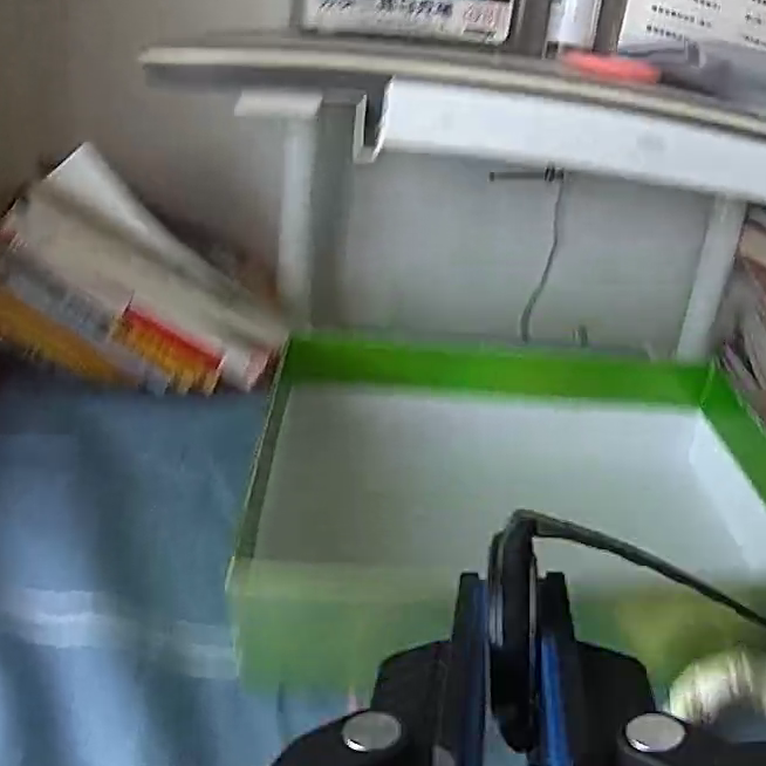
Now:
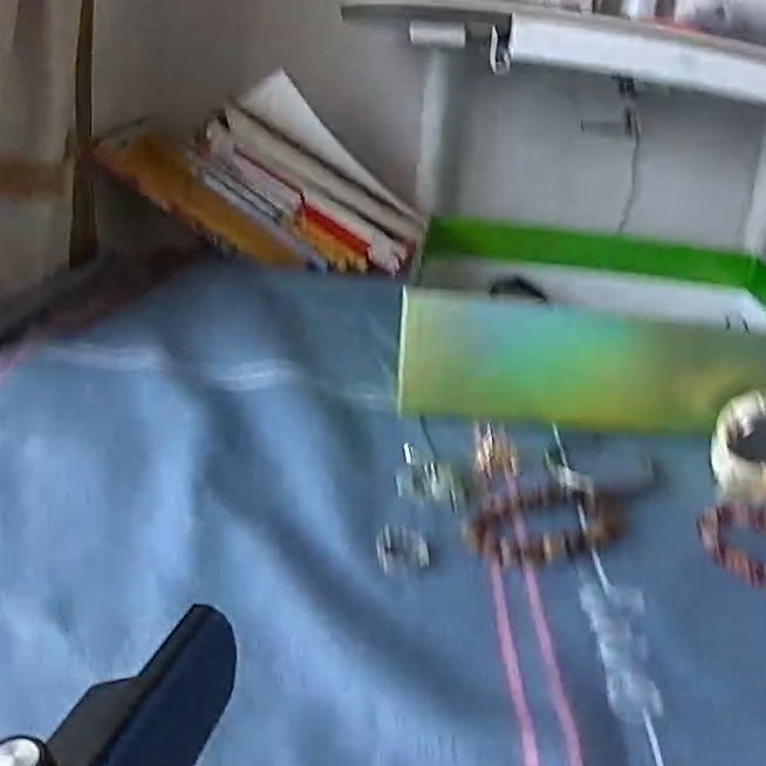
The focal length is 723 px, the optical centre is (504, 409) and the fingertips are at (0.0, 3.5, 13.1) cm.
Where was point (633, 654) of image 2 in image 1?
out of view
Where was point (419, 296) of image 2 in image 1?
[259, 580]
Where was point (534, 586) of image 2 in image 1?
out of view
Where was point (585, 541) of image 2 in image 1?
out of view
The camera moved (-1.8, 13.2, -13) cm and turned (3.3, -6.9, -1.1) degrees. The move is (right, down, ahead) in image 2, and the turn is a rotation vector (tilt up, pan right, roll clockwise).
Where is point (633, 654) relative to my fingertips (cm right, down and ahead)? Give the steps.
In image 1: out of view, so can't triangulate
Depth by eye: about 26.4 cm
Right of the camera: about 5.0 cm
Down from the camera: about 9.4 cm
Offset = (right, down, depth) - fingertips = (5.0, 9.4, 26.4) - (0.0, 3.5, 13.1) = (5.0, 5.9, 13.3) cm
Between the fingers? no
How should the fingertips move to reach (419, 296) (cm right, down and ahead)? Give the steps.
In image 1: (259, 580)
Lens distortion: noticeable, but triangulation still works here
With the camera's turn undone = (259, 580) rotated by (-3.3, 6.9, 1.1) degrees = (346, 614)
Disparity in y = 614 - 296 = 318 px
Pixels from centre = 614 - 409 = 205 px
Depth = (focal length * move down - pixels from centre * move ahead) / disparity = (723 * 13.2 - 205 * (-13)) / 318 = (9543.6 - (-2665)) / 318 = 12208.6 / 318 = 38.4 cm
Right of the camera = (x - centre x) * depth / focal length = (419 - 504) * 38.4 / 723 = -4.5 cm
Down from the camera = (y - centre y) * depth / focal length = (296 - 409) * 38.4 / 723 = -6.0 cm
Offset = (right, down, depth) - fingertips = (-4.5, -6.0, 38.4) - (0.0, 3.5, 13.1) = (-4.5, -9.5, 25.3) cm
Between the fingers? no
